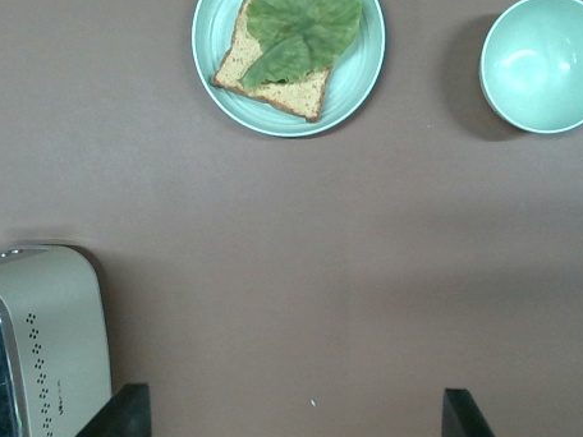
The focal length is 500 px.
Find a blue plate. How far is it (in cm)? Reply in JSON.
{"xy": [357, 69], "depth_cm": 52.2}
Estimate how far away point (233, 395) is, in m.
0.566
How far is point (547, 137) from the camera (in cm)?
54.1
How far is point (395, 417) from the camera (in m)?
0.569
